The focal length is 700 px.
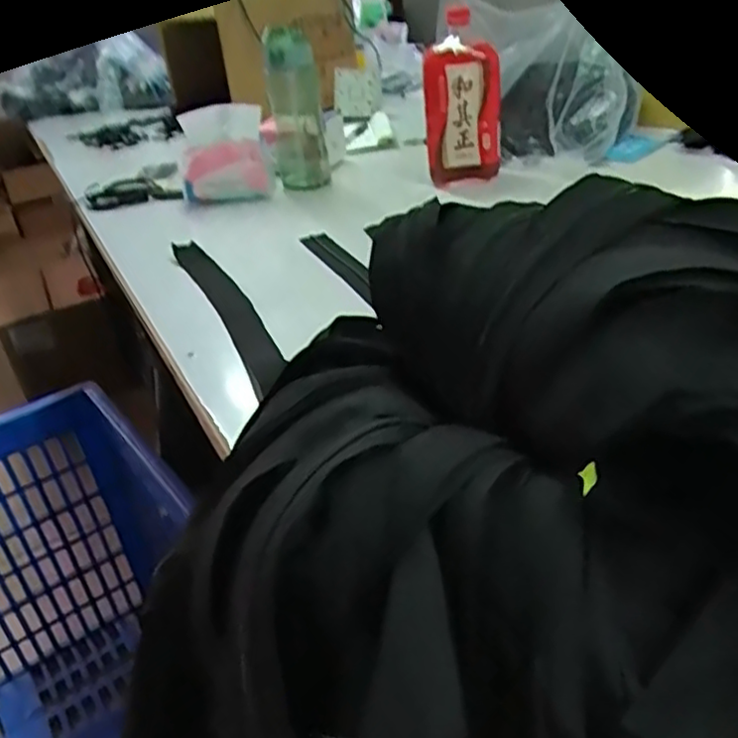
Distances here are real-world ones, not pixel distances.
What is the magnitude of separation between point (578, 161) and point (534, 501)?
0.81m

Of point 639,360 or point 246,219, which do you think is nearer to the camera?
point 639,360

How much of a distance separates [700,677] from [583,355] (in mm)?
131

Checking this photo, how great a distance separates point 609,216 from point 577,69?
65.8cm

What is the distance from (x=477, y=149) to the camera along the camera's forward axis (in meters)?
0.90

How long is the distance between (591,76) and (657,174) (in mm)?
197

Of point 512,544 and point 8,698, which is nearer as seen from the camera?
point 512,544

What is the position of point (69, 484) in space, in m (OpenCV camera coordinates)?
(-0.519, 0.201, 1.210)

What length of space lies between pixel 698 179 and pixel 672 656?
2.860ft

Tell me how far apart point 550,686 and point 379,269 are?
0.19m

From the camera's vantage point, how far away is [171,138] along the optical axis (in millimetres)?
1518

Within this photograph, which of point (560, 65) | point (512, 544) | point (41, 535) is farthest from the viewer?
point (41, 535)

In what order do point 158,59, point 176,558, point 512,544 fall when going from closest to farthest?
point 512,544 → point 176,558 → point 158,59

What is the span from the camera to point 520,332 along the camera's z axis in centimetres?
27.5

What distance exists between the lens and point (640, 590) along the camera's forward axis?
0.29 metres

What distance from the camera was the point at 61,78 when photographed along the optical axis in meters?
1.88

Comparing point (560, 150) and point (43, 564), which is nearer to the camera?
point (560, 150)

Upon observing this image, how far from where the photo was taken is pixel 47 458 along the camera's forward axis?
3.789ft

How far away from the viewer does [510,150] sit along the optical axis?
3.259 ft

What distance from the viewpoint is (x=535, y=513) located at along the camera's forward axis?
0.780 feet

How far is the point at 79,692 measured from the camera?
123.2cm

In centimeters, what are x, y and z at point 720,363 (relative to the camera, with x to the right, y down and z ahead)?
(12.3, -0.2, 24.3)

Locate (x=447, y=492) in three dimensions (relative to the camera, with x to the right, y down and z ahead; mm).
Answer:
(28, 44, 247)
